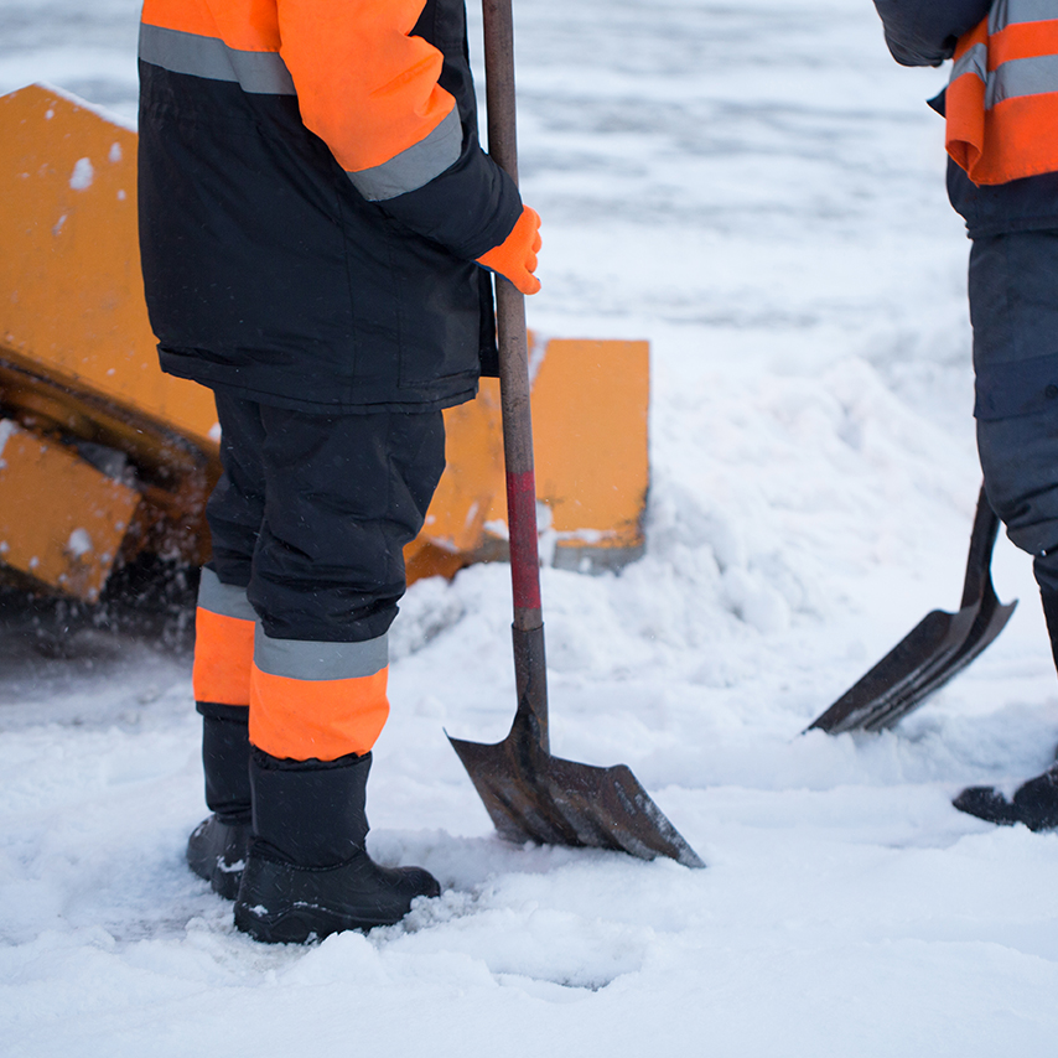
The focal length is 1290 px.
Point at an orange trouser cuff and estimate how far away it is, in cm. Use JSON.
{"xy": [319, 696], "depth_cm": 144.2}
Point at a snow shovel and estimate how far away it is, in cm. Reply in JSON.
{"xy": [927, 648], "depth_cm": 199.8}
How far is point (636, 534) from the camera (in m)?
2.65
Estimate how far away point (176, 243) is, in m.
1.43
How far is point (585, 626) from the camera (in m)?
2.51
